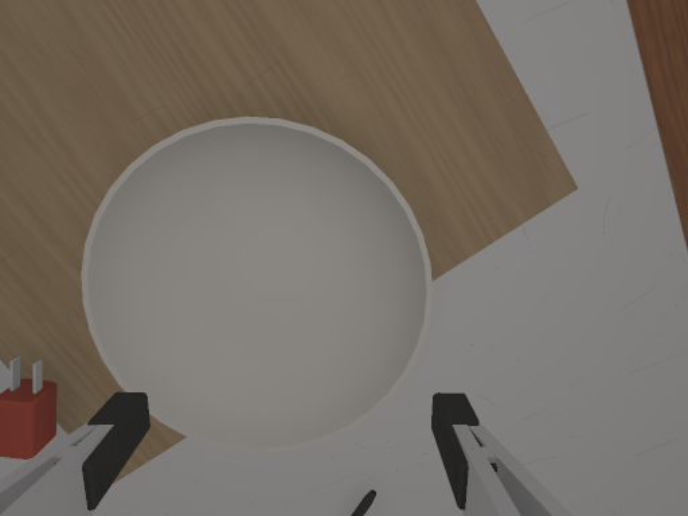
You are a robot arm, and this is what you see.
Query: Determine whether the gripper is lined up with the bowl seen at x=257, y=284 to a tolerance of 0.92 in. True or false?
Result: False.
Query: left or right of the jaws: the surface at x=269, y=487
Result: Hmm, left.
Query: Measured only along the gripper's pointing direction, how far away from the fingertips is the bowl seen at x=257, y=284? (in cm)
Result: Looks like 16.8 cm.
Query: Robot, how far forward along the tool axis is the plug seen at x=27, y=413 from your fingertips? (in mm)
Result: Still 142 mm.
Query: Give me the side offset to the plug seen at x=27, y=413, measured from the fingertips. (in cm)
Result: My estimate is 16.4 cm left.
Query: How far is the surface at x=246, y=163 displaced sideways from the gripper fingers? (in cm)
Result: 3.8 cm left to line up with the surface at x=246, y=163.
